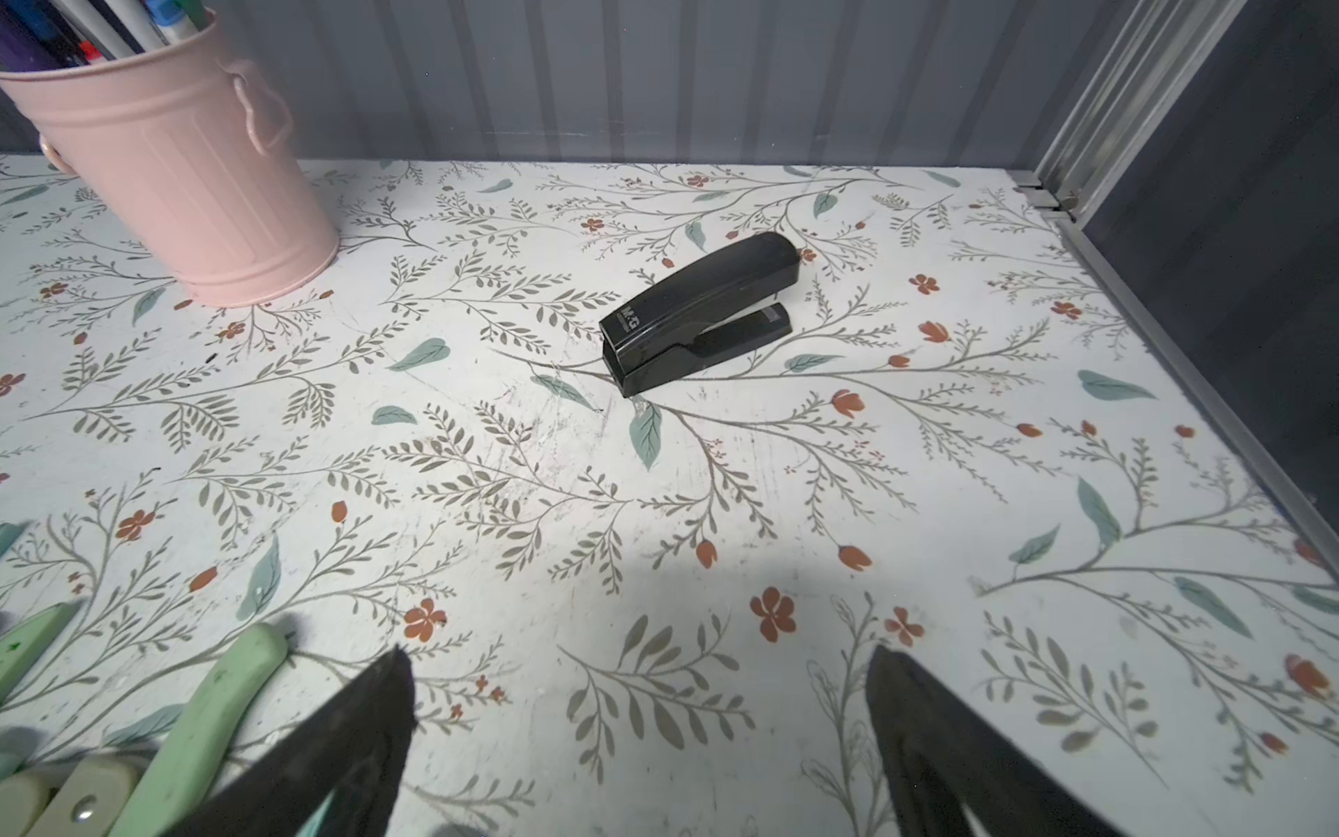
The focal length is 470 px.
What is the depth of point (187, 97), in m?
0.220
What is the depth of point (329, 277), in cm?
29.8
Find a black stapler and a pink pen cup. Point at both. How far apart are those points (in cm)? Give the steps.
Black stapler: at (701, 310), depth ≈ 22.0 cm
Pink pen cup: at (165, 165), depth ≈ 22.8 cm
Difference in the image plane ≈ 26.9 cm
Depth difference = 22.8 − 22.0 = 0.8 cm
Total distance = √(difference in the image plane² + depth difference²) = √(26.9² + 0.8²) = 26.9 cm
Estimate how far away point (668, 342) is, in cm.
22.5
